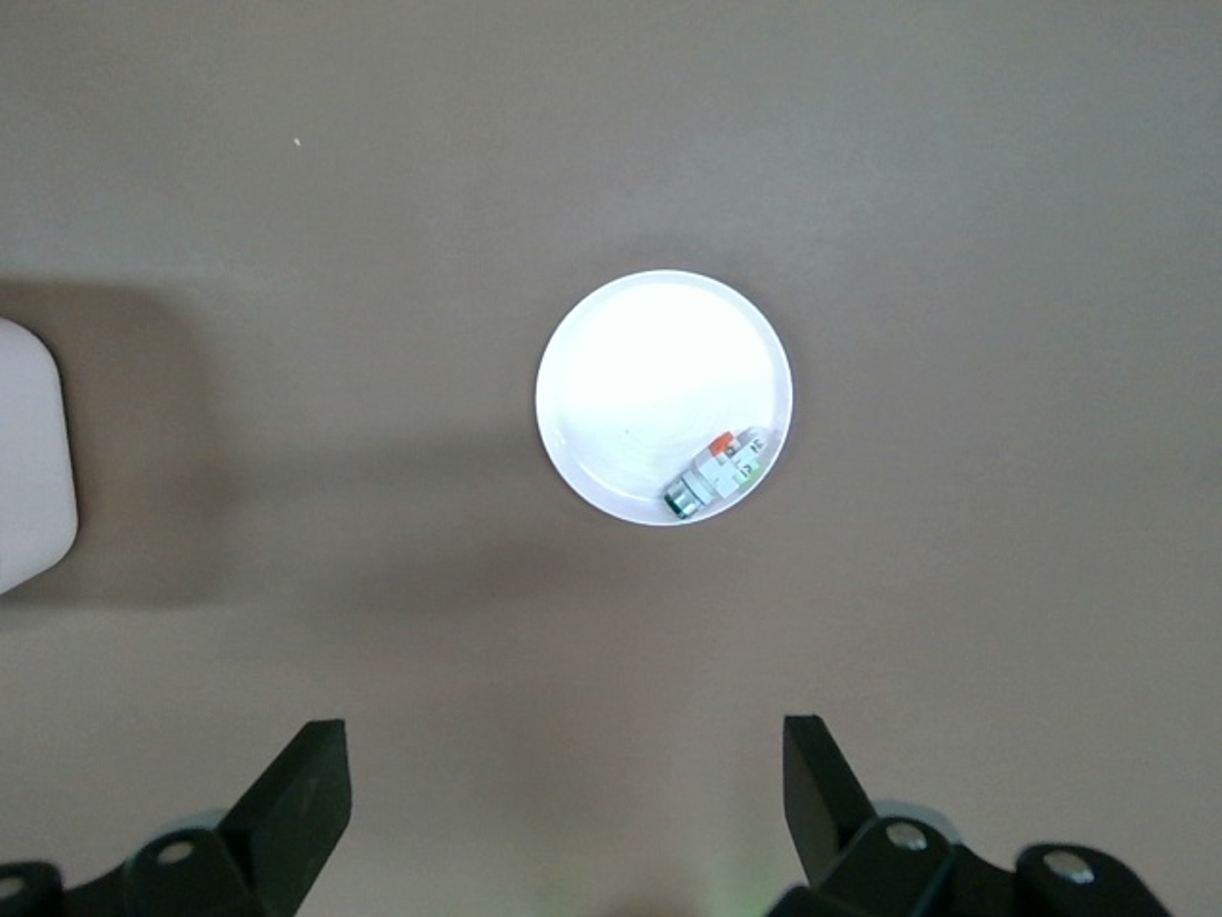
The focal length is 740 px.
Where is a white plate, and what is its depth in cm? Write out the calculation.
Location: (663, 362)
Opposite edges: (537, 398), (791, 398)
Size in the image = 791 - 537 = 254 px
Real size ≈ 18.6 cm
Distance = focal length * real size / size in the image = 740 * 18.6 / 254 = 54.2 cm
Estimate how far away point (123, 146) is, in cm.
52.5
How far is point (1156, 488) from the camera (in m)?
0.558
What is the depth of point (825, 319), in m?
0.540
